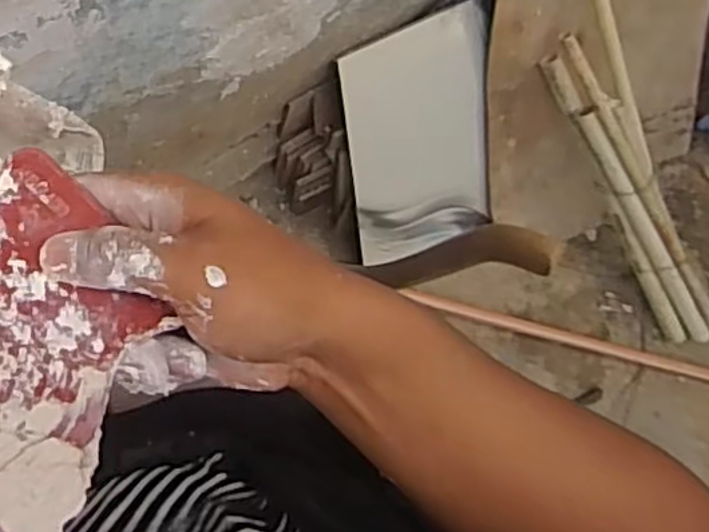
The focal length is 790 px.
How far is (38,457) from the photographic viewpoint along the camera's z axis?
24.9cm

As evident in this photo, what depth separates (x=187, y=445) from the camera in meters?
0.498

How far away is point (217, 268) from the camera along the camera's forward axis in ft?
0.901

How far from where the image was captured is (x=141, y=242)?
273 millimetres

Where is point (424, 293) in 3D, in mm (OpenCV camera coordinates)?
(116, 42, 1573)

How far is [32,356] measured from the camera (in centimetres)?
26.6

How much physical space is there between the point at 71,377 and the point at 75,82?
1.751 feet

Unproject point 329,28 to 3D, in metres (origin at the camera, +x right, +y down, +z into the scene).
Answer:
(-0.034, -0.320, 1.054)

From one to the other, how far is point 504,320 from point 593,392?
0.202 meters

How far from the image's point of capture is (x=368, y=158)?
132.6 centimetres

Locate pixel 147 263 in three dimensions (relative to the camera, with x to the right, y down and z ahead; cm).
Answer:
(-7.2, 0.0, 27.1)

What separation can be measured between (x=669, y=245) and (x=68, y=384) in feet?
4.727

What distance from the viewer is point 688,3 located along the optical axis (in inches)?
57.73

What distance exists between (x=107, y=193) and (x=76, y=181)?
1.5 cm

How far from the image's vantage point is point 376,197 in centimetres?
140.5

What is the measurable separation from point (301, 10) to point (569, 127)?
0.698 m

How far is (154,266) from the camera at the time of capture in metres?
0.272
